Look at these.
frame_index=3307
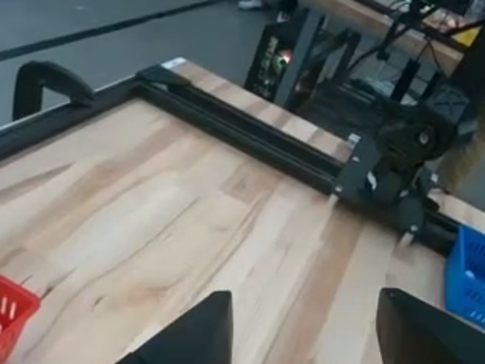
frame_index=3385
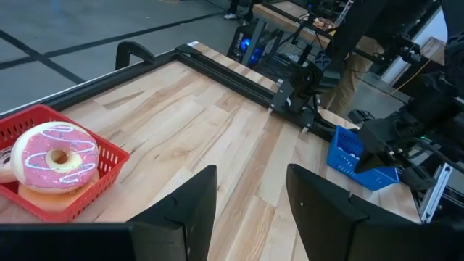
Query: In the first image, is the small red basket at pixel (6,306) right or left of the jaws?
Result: left
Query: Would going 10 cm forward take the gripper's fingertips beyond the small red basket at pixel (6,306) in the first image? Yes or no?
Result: no
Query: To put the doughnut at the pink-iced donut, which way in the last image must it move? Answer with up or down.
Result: up
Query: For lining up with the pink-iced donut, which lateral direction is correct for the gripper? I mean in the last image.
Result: left
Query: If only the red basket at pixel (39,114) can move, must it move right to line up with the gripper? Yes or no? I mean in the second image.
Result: yes
